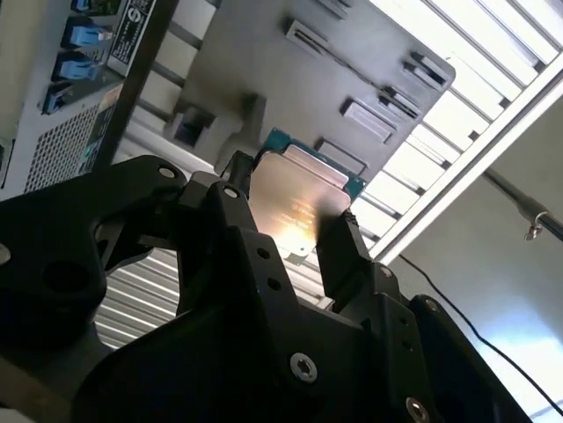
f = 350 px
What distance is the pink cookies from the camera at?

I can't see the pink cookies here.

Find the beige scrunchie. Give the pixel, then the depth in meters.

I'd need a view that shows the beige scrunchie, and this one doesn't.

